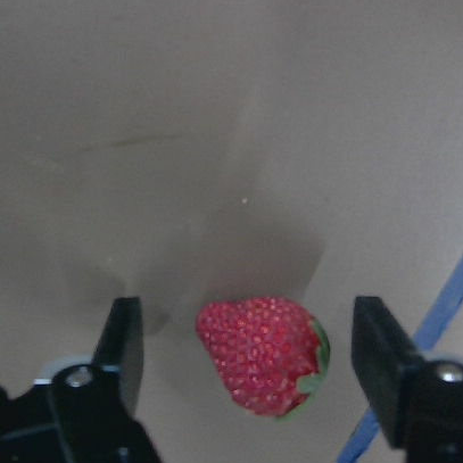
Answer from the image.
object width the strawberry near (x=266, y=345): 1.2 in
